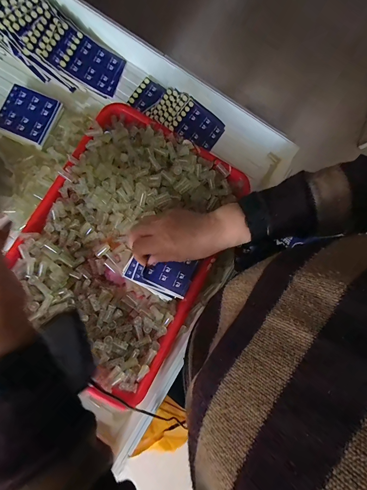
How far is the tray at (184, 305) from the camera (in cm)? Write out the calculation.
Edge pixels: (242, 172), (115, 396)
Real size: about 38.3 cm
Apparent size = sqrt((242 - 115)^2 + (396 - 172)^2) = 257 px
Focal length: about 260 px
Depth = focal length * real size / apparent size = 260 * 38.3 / 257 = 38.7 cm
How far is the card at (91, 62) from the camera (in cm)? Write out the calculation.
Edge pixels: (74, 53), (119, 81)
Real size: about 9.1 cm
Apparent size = sqrt((119 - 74)^2 + (81 - 53)^2) = 53 px
Depth = focal length * real size / apparent size = 260 * 9.1 / 53 = 44.6 cm
